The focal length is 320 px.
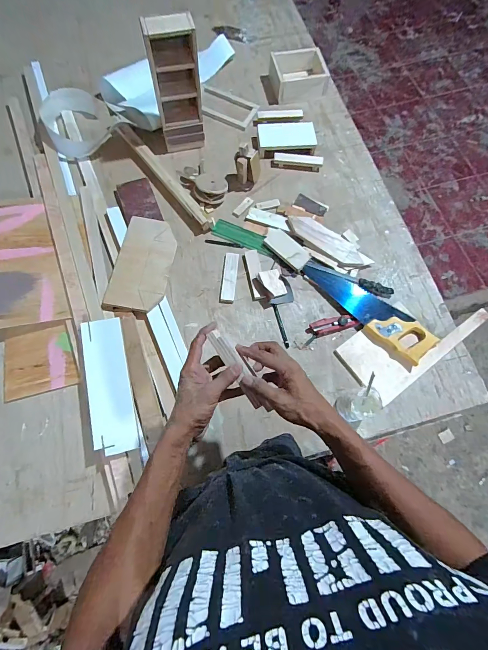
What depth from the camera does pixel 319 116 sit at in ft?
3.374

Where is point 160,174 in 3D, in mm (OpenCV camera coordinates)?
(-229, -415, 875)

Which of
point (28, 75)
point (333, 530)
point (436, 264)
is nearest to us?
point (333, 530)

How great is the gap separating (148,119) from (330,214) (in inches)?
23.02

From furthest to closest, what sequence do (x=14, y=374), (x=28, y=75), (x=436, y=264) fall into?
(x=436, y=264) → (x=28, y=75) → (x=14, y=374)

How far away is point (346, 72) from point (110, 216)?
2.105 m

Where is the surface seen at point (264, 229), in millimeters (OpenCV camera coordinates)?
(54, -258, 855)

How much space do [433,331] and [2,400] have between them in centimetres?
100.5

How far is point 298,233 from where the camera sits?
2.753ft

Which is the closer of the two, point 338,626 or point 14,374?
point 338,626

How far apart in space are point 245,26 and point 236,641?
1.625 m

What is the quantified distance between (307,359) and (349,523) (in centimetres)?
47.1

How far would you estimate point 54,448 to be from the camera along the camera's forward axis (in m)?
0.662

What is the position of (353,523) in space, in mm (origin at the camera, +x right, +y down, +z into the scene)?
(92, 167, 268)

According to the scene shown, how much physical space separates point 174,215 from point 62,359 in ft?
1.509

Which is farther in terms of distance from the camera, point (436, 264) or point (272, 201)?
point (436, 264)

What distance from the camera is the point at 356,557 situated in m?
0.232

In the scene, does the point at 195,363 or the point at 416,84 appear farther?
the point at 416,84

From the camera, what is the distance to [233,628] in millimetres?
191

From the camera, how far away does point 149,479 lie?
389mm

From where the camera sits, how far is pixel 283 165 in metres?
0.948

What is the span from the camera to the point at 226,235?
0.850m

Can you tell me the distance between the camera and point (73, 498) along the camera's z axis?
24.73 inches
